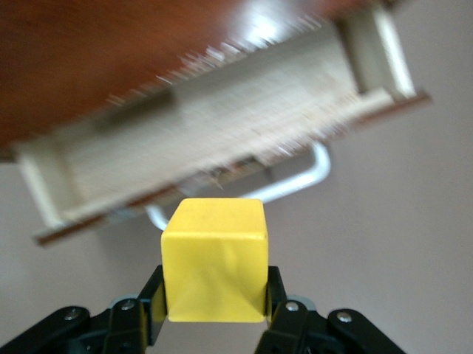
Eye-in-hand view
**need width of the yellow block
Use inches.**
1.9 in

**What's the distance to the yellow block from the camera position (inches)?**
5.0 in

